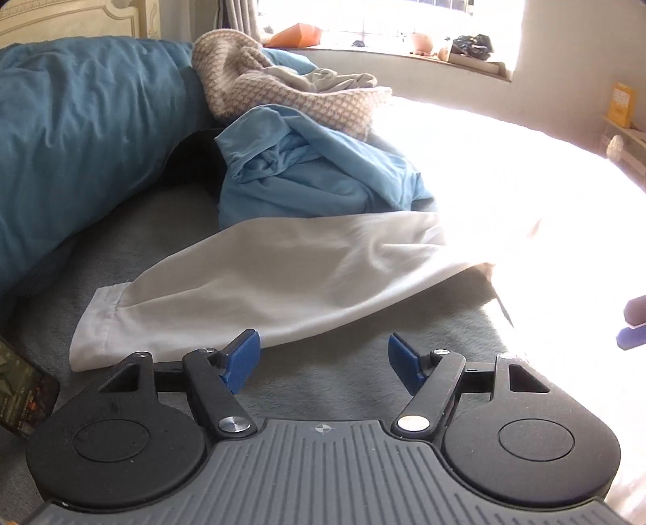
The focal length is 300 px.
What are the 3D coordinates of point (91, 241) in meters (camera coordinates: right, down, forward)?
(-0.297, -0.031, 0.299)

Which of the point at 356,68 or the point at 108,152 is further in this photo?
the point at 356,68

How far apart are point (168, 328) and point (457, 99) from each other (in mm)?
1649

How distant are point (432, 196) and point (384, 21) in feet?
6.55

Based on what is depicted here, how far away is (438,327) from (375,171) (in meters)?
0.17

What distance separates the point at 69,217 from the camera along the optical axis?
243 mm

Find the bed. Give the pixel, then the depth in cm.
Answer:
(363, 387), 20.0 cm

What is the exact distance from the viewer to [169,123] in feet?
1.17

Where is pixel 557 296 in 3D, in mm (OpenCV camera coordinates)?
(258, 34, 261)

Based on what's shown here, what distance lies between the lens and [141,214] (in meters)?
0.34

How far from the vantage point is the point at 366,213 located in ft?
1.02

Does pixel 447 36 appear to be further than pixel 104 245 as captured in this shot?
Yes

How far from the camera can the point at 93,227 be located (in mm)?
316

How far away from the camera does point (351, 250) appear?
0.878 ft

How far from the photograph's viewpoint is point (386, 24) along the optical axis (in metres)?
1.57

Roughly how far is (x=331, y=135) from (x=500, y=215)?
0.23 meters

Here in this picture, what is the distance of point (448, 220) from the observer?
0.33m

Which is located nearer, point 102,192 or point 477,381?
point 477,381
